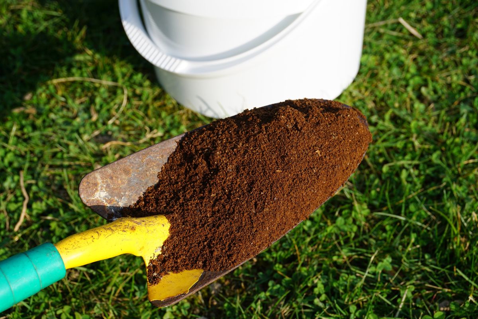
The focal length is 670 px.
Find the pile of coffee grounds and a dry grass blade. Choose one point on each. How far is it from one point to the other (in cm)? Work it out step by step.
Pile of coffee grounds: at (251, 182), depth ≈ 39.0 cm
Dry grass blade: at (24, 205), depth ≈ 48.3 cm
Gap in the image plane ≈ 16.2 cm
Depth gap = 48.3 - 39.0 = 9.3 cm
Distance = √(gap in the image plane² + depth gap²) = √(16.2² + 9.3²) = 18.7 cm
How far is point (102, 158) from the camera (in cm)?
50.9
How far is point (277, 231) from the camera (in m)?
0.389
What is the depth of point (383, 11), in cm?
61.0
